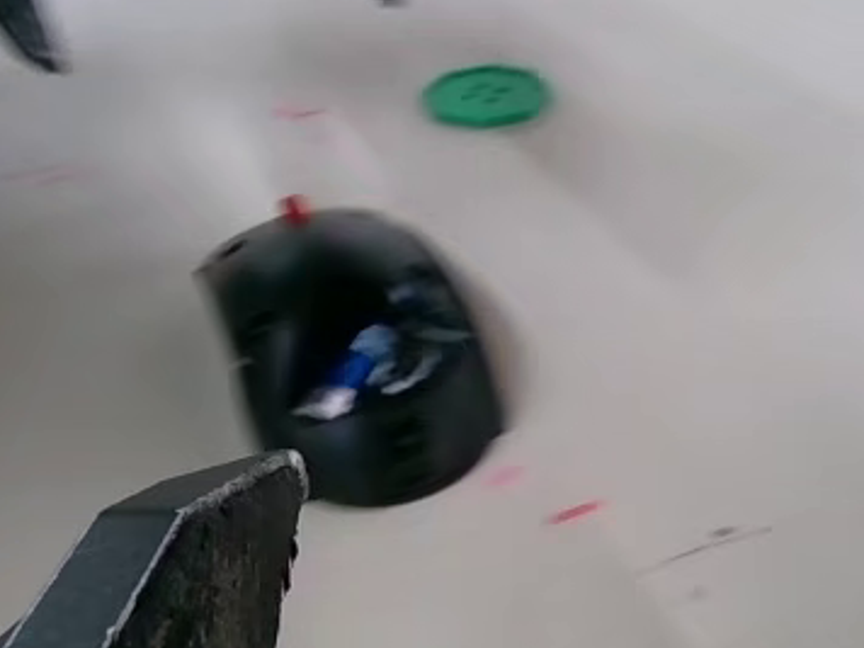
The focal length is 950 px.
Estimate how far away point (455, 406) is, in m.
0.21
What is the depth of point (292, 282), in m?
0.23
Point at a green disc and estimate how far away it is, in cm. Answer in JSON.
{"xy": [484, 93], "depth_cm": 35.1}
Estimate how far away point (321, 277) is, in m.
0.23
